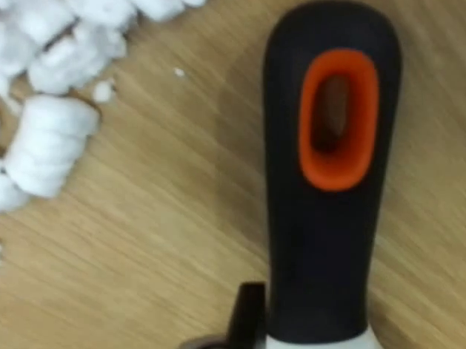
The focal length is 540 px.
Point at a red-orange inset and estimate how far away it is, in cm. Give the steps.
Position in the image: (334, 168)
Edge pixels: (331, 190), (344, 49)
Size in the image = sqrt((344 - 331)^2 + (190 - 49)^2) = 142 px
Actual size ≈ 3.8 cm
Depth = focal length * actual size / size in the image = 540 * 3.8 / 142 = 14.5 cm
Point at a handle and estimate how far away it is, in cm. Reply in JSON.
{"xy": [334, 42], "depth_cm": 13.0}
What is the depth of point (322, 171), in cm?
14.9
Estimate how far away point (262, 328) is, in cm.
14.3
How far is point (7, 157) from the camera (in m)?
0.152
